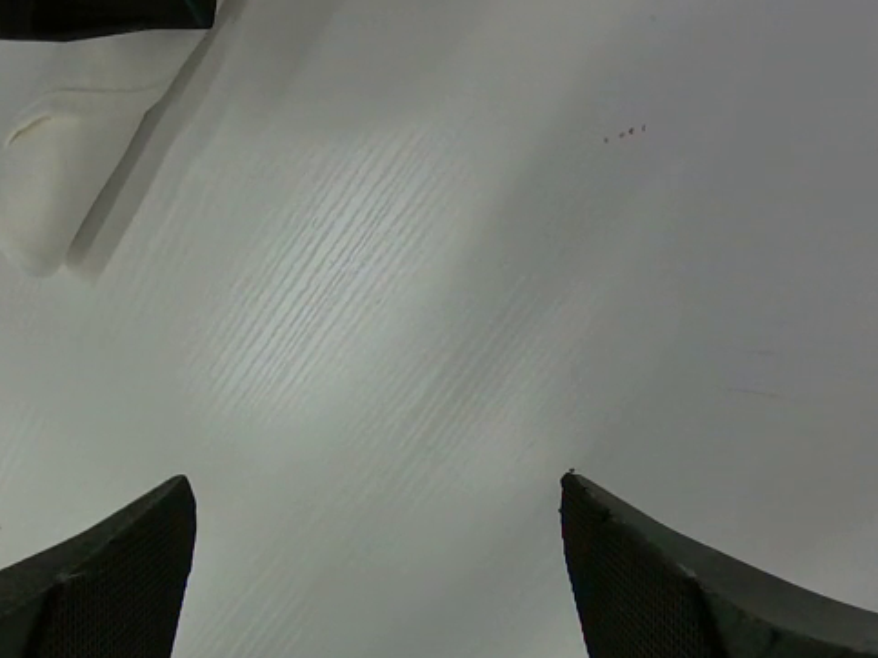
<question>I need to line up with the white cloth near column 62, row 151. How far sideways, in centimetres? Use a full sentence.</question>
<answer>Compared with the fingertips, the white cloth sits off to the side by 12.9 cm to the left.</answer>
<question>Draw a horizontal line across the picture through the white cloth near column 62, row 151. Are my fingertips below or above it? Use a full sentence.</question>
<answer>The fingertips appear below the white cloth near column 62, row 151 in the picture.</answer>
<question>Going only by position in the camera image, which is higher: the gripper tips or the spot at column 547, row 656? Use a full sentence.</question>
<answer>In the camera image, the gripper tips appear higher than the spot at column 547, row 656.</answer>
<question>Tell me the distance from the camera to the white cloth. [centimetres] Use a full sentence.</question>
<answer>The distance from the camera to the white cloth is 29.0 cm.</answer>
